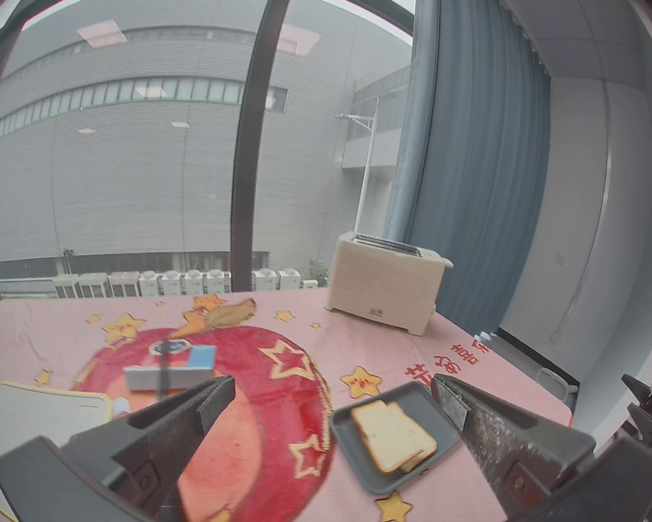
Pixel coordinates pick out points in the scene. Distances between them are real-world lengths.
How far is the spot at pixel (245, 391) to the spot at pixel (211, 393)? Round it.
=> 21 cm
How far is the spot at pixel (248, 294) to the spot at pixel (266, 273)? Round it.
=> 33 cm
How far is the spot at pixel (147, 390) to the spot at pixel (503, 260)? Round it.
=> 189 cm
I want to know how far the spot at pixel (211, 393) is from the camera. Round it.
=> 8 cm
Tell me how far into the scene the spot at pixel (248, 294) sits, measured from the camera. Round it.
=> 48 cm
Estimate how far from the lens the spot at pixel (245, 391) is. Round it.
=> 24 cm
